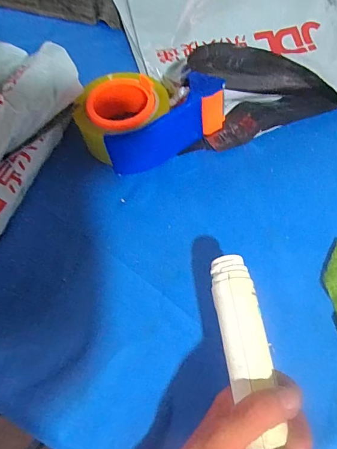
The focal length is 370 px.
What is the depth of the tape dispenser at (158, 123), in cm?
42.3
